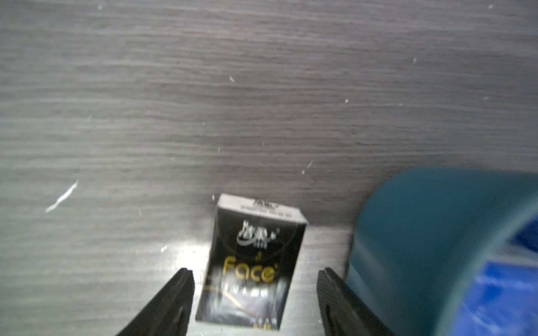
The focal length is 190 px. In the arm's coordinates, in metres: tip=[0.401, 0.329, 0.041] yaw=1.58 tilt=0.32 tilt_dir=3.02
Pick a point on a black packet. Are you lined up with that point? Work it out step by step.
Black packet: at (258, 232)
Going straight down, the gripper lands at: (261, 273)
Gap right in the picture ≈ -0.001 m
Gap up in the picture ≈ 0.021 m
Picture right, in the arm's axes = (cos(yaw), sin(yaw)) = (cos(1.58), sin(1.58)) = (-0.009, 1.000)
Picture up, in the arm's axes = (-sin(yaw), cos(yaw)) = (-1.000, -0.009)
Move = gap right × picture right + gap up × picture up = -0.001 × (-0.009, 1.000) + 0.021 × (-1.000, -0.009) = (-0.021, -0.001) m
New position = tip + move = (0.401, 0.329) + (-0.021, -0.001) = (0.380, 0.328) m
Length of the move = √((-0.021)² + (-0.001)²) = 0.021 m
Lined up (within 0.02 m)? 0.021 ≥ 0.02, so no
